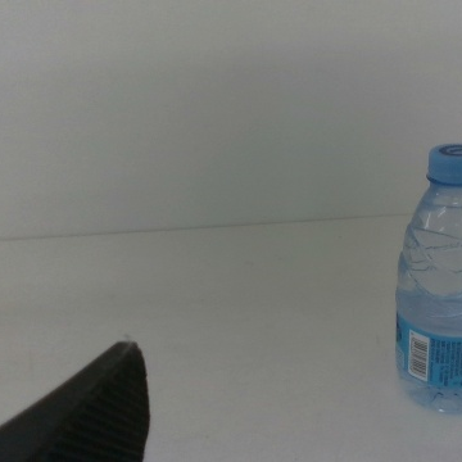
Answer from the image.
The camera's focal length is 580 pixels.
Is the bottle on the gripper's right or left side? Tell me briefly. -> Going by the photo, right.
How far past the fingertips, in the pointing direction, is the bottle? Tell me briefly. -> Still 0.203 m.
